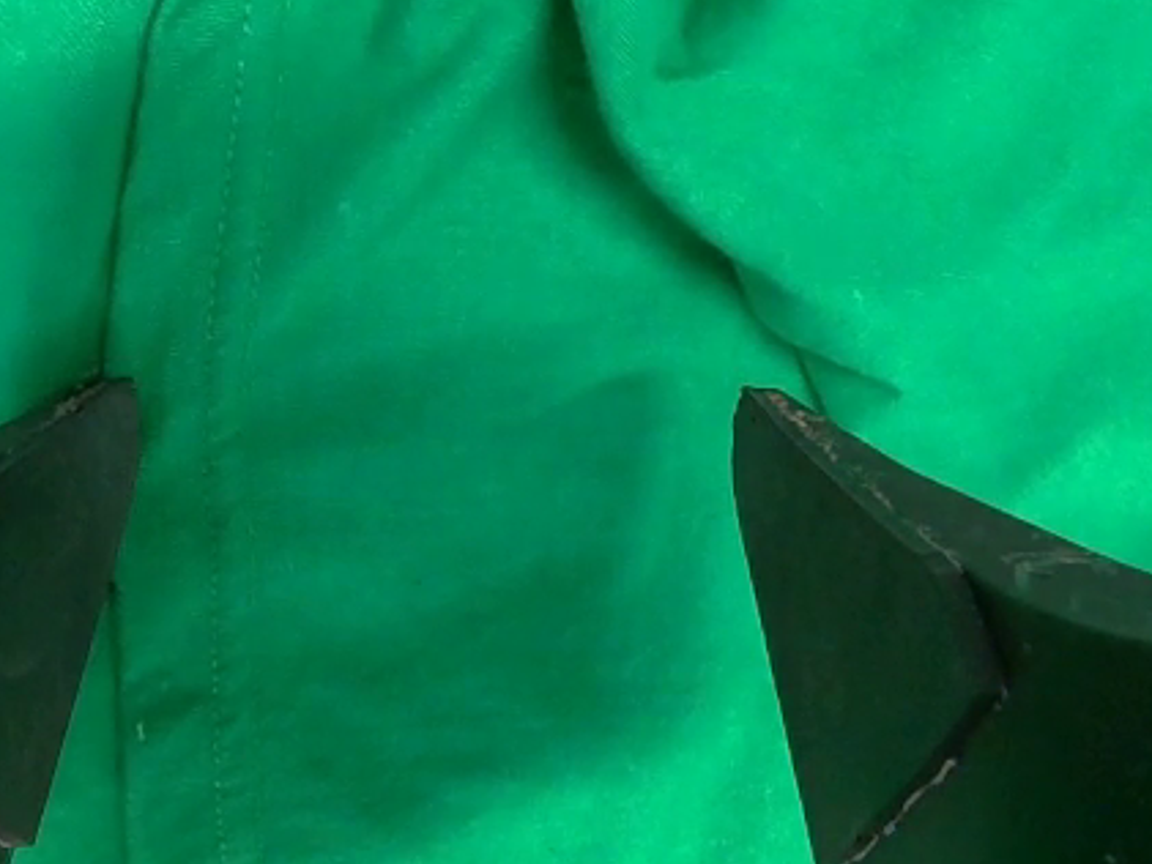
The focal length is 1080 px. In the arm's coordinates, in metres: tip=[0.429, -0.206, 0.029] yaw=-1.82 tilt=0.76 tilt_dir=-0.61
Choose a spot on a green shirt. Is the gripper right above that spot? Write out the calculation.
Green shirt: pixel (409, 529)
Going straight down, the gripper lands at: (416, 398)
Error right in the image ≈ -0.001 m
Error up in the image ≈ -0.022 m
Image right, in the arm's axes = (cos(yaw), sin(yaw)) = (cos(-1.82), sin(-1.82)) = (-0.247, -0.969)
Image up, in the arm's axes = (-sin(yaw), cos(yaw)) = (0.969, -0.247)
Move = error right × image right + error up × image up = -0.001 × (-0.247, -0.969) + (-0.022) × (0.969, -0.247) = (-0.021, 0.006) m
Goal = tip + move = (0.429, -0.206) + (-0.021, 0.006) = (0.408, -0.200) m
Length of the move = √((-0.021)² + 0.006²) = 0.022 m
Lined up (within 0.02 m)? 0.022 ≥ 0.02, so no
